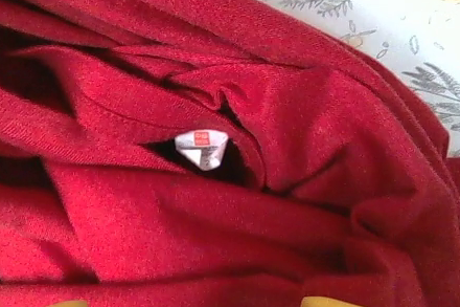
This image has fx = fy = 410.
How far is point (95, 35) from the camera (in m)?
0.145
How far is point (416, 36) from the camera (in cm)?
25.4
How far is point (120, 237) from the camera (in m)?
0.157
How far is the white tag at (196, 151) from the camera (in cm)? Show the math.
True span ≈ 1.6 cm
Edges: (193, 164), (204, 130)
Span in the image = √((204 - 193)² + (164 - 130)²) = 36 px
Depth = focal length · true span / span in the image = 410 · 1.6 / 36 = 18.2 cm
